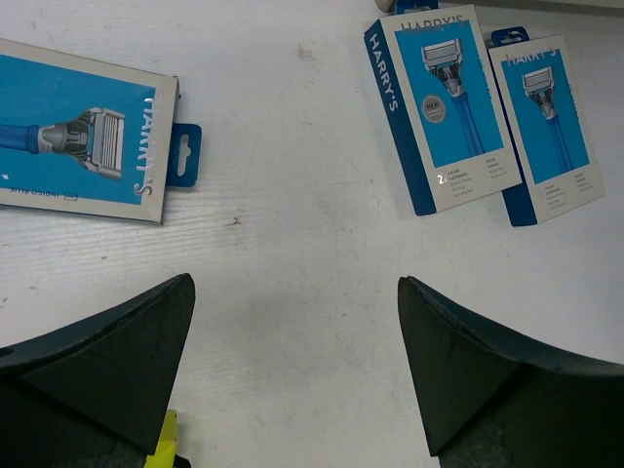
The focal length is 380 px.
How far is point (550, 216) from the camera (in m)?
0.405
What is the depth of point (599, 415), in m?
0.051
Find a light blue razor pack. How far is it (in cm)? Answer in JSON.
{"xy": [427, 54], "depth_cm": 36.4}
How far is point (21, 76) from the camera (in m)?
0.258
